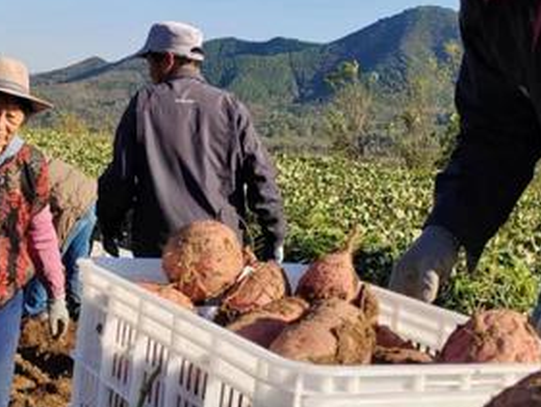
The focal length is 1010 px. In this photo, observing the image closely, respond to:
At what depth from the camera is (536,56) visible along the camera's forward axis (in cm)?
232

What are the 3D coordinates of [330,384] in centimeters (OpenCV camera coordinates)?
(8, 24, 136)

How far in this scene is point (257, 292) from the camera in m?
2.22

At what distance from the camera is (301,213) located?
37.8ft

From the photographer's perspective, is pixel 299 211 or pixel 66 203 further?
pixel 299 211

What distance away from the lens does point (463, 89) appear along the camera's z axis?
275cm

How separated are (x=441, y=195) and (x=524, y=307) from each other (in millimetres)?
5297

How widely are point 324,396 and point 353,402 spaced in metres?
0.04

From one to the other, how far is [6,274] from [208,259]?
6.02 feet

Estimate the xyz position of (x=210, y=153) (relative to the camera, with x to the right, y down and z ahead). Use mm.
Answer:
(-285, -240, 4810)

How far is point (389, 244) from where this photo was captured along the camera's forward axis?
367 inches

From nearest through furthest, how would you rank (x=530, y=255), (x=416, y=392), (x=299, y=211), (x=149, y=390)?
(x=416, y=392), (x=149, y=390), (x=530, y=255), (x=299, y=211)

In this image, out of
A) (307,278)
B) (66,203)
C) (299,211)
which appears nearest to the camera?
(307,278)

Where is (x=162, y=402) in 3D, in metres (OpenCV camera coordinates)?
(-0.18, 0.33, 1.73)

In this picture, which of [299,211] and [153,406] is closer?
[153,406]

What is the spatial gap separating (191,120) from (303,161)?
56.7 ft

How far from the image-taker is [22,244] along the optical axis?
4.00m

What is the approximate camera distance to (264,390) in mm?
1426

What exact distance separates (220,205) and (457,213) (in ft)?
7.61

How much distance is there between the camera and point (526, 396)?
1.30m

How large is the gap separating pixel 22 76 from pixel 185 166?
108 cm

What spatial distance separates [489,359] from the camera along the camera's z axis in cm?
163
